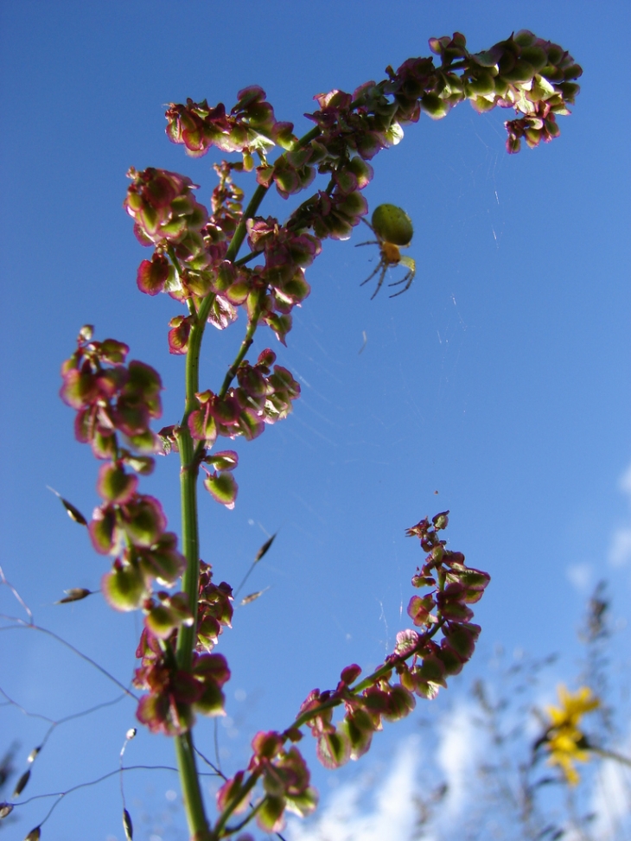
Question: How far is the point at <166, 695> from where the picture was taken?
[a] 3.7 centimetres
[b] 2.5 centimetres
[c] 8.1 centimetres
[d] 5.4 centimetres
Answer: [c] 8.1 centimetres

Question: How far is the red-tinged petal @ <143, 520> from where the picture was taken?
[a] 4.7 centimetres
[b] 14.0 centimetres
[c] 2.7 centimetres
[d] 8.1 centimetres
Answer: [d] 8.1 centimetres

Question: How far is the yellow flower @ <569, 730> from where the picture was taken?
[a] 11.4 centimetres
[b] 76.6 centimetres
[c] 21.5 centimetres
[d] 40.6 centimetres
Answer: [c] 21.5 centimetres

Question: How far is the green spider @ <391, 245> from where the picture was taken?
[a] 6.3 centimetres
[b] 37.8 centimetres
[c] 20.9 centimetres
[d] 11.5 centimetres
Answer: [d] 11.5 centimetres

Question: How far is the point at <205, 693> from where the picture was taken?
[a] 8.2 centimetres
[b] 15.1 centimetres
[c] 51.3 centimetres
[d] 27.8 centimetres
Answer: [a] 8.2 centimetres

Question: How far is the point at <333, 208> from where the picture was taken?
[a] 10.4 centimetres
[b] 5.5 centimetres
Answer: [a] 10.4 centimetres

